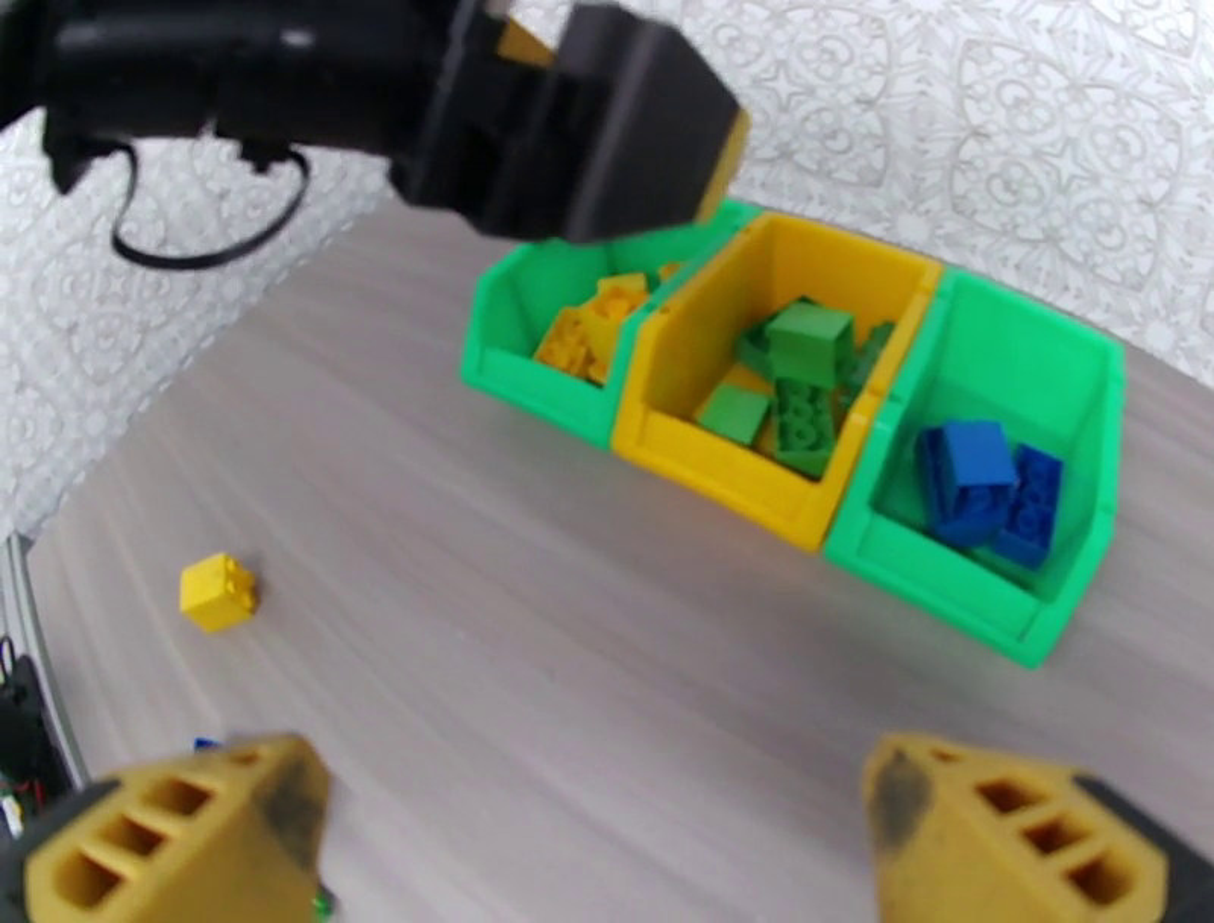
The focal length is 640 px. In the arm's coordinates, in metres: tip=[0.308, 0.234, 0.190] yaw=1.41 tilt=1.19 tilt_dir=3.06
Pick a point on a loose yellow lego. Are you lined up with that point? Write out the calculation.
Loose yellow lego: at (217, 589)
Going straight down, the gripper lands at: (693, 860)
Error right in the picture ~ -0.261 m
Error up in the picture ~ 0.132 m
Picture right, in the arm's axes = (cos(yaw), sin(yaw)) = (cos(1.41), sin(1.41)) = (0.160, 0.987)
Picture up, in the arm's axes = (-sin(yaw), cos(yaw)) = (-0.987, 0.160)
Move = error right * picture right + error up * picture up = -0.261 * (0.160, 0.987) + 0.132 * (-0.987, 0.160) = (-0.172, -0.236) m
New position = tip + move = (0.308, 0.234) + (-0.172, -0.236) = (0.136, -0.002) m
Distance to move = sqrt((-0.172)**2 + (-0.236)**2) = 0.292 m
Lined up (within 0.02 m)? 0.292 >= 0.02, so no
